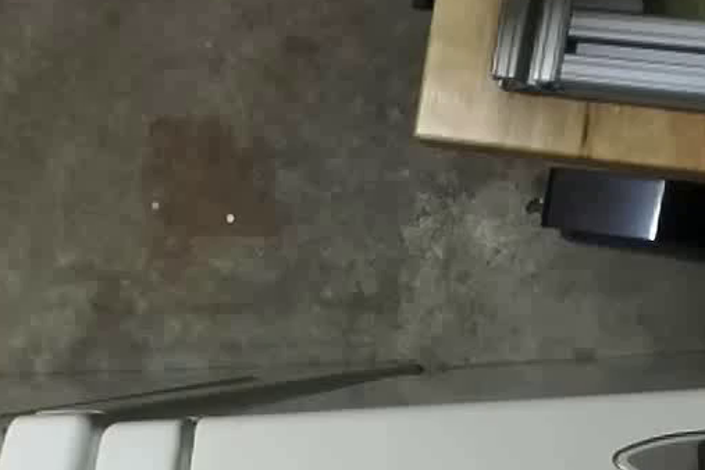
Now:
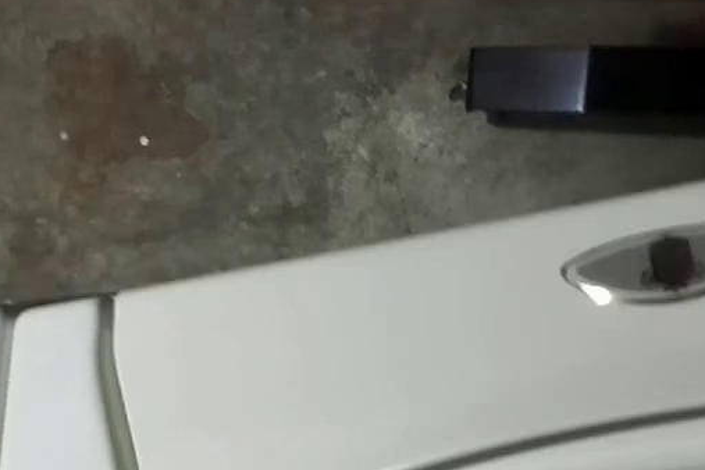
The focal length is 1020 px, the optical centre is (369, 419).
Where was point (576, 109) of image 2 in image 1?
[647, 237]
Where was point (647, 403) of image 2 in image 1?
out of view
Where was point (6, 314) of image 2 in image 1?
[95, 425]
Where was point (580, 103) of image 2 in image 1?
[652, 233]
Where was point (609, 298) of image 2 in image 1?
out of view
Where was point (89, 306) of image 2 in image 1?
[172, 427]
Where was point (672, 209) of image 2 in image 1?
out of view
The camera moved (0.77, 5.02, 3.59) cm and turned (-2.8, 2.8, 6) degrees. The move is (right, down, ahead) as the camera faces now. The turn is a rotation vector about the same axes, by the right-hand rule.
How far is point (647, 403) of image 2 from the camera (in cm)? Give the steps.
In image 1: out of view, so can't triangulate
Depth by eye ≈ 44.0 cm
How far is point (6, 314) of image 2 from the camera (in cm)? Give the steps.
In image 1: (95, 425)
Lens distortion: small
Corrected for the turn = (95, 425) rotated by (2.8, -2.8, -6) degrees = (40, 407)
Disparity in y = 407 − 314 = 93 px
Pixels from centre = 407 − 419 = -12 px
Depth = (focal length × move down − pixels from centre × move ahead) ÷ disparity = (1020 × 5.02 − (-12) × 3.59) ÷ 93 = (5120.4 − (-43.08)) ÷ 93 = 5163.48 ÷ 93 = 55.5 cm
